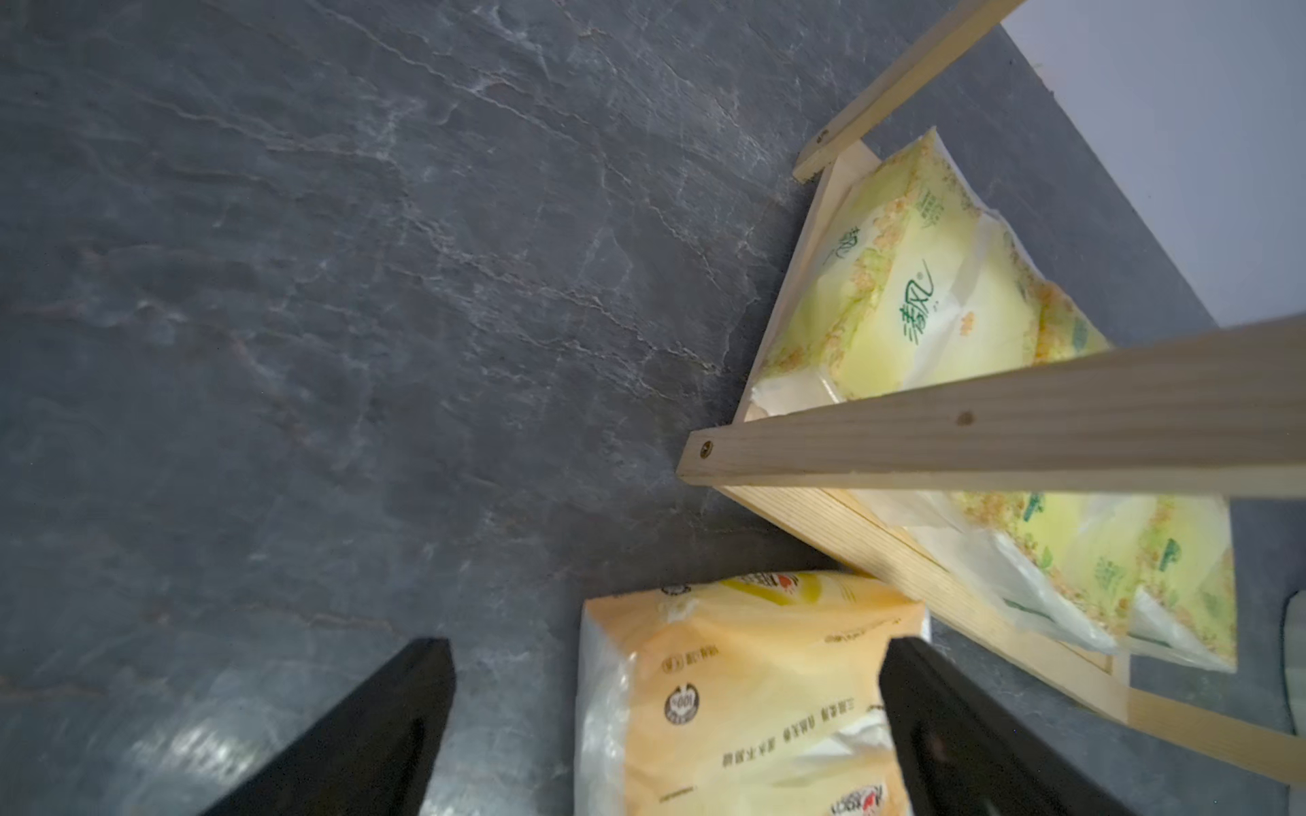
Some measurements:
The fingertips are 7.9 cm off the floor.
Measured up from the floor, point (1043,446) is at 12.9 cm.
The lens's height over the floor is 17.1 cm.
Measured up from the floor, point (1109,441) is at 13.7 cm.
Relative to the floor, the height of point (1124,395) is 13.9 cm.
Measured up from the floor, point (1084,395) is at 13.4 cm.
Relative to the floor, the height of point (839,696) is 3.9 cm.
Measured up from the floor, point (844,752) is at 3.7 cm.
